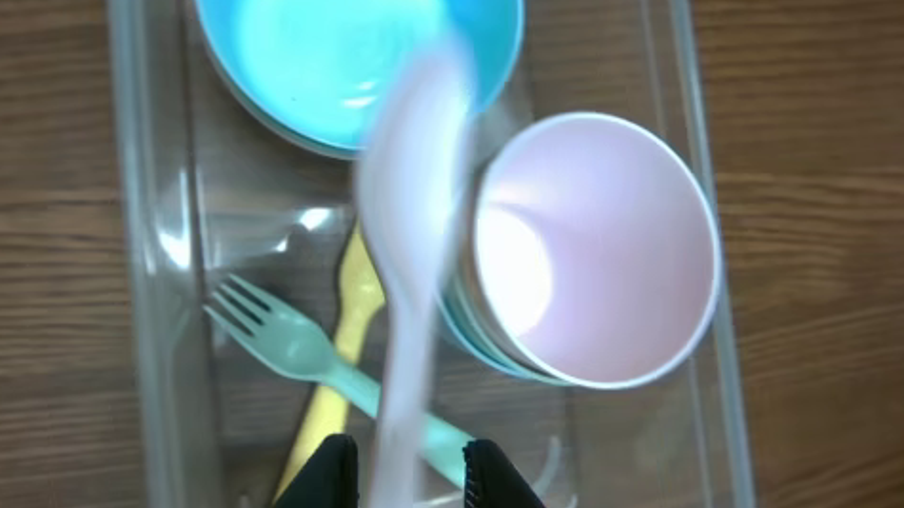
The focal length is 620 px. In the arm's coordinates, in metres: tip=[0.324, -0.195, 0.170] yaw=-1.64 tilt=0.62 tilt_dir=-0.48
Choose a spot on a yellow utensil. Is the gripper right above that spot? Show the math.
Yellow utensil: pixel (353, 288)
Spot straight below the gripper: (299, 365)
Error right in the image: about 0.022 m
Error up in the image: about 0.033 m
Image right, in the arm's axes = (cos(yaw), sin(yaw)) = (cos(-1.64), sin(-1.64)) = (-0.069, -0.998)
Image up, in the arm's axes = (-sin(yaw), cos(yaw)) = (0.998, -0.069)
Move = error right * image right + error up * image up = 0.022 * (-0.069, -0.998) + 0.033 * (0.998, -0.069) = (0.031, -0.024) m
Goal = tip + move = (0.324, -0.195) + (0.031, -0.024) = (0.355, -0.219) m
Length of the move = sqrt(0.031^2 + (-0.024)^2) = 0.039 m
Lined up (within 0.02 m)? 0.039 >= 0.02, so no
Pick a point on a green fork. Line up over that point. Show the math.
Green fork: pixel (271, 335)
Spot straight below the gripper: (299, 365)
Error right in the image: about -0.012 m
Error up in the image: about 0.012 m
Image right, in the arm's axes = (cos(yaw), sin(yaw)) = (cos(-1.64), sin(-1.64)) = (-0.069, -0.998)
Image up, in the arm's axes = (-sin(yaw), cos(yaw)) = (0.998, -0.069)
Move = error right * image right + error up * image up = -0.012 * (-0.069, -0.998) + 0.012 * (0.998, -0.069) = (0.013, 0.011) m
Goal = tip + move = (0.324, -0.195) + (0.013, 0.011) = (0.337, -0.184) m
Length of the move = sqrt(0.013^2 + 0.011^2) = 0.017 m
Lined up to begin with (within 0.02 m)? 0.017 < 0.02, so yes
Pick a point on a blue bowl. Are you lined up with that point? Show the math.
Blue bowl: pixel (318, 31)
Spot straight below the gripper: (299, 365)
Error right in the image: about 0.002 m
Error up in the image: about 0.138 m
Image right, in the arm's axes = (cos(yaw), sin(yaw)) = (cos(-1.64), sin(-1.64)) = (-0.069, -0.998)
Image up, in the arm's axes = (-sin(yaw), cos(yaw)) = (0.998, -0.069)
Move = error right * image right + error up * image up = 0.002 * (-0.069, -0.998) + 0.138 * (0.998, -0.069) = (0.138, -0.012) m
Goal = tip + move = (0.324, -0.195) + (0.138, -0.012) = (0.462, -0.207) m
Length of the move = sqrt(0.138^2 + (-0.012)^2) = 0.139 m
Lined up (within 0.02 m)? 0.139 >= 0.02, so no
